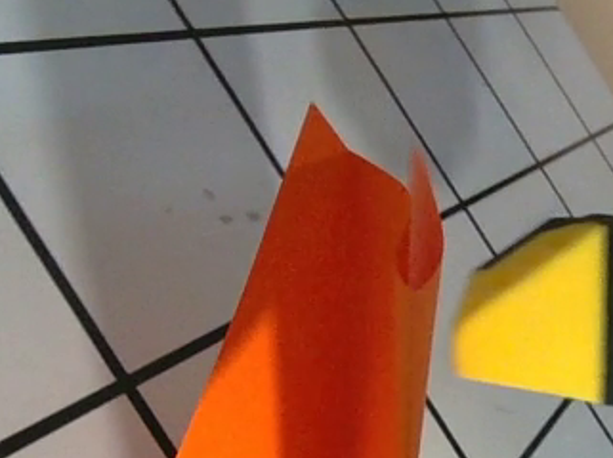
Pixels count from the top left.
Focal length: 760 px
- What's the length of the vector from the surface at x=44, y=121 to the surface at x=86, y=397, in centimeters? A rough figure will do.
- 8 centimeters.
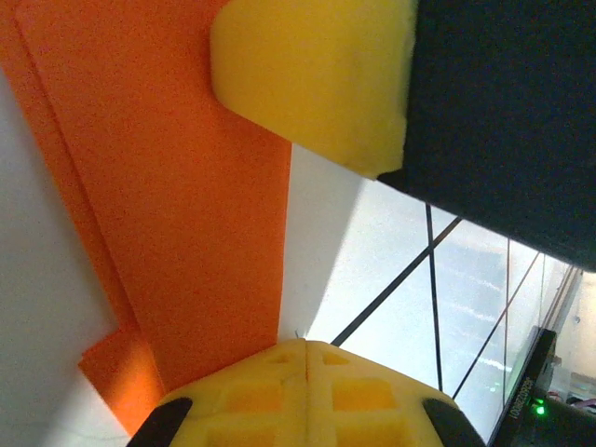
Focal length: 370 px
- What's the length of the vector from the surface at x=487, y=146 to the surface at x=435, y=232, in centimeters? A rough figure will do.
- 11 centimeters.
